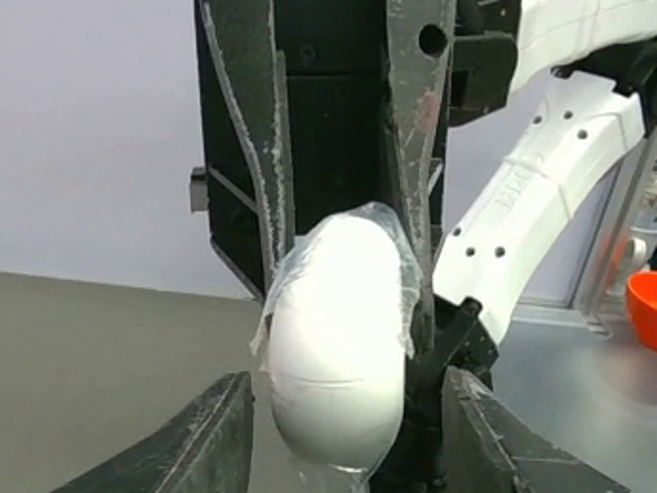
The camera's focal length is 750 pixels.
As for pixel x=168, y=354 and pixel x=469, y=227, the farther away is pixel x=168, y=354.
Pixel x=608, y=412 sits 680 millimeters from the camera.
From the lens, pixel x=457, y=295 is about 484 millimeters away.
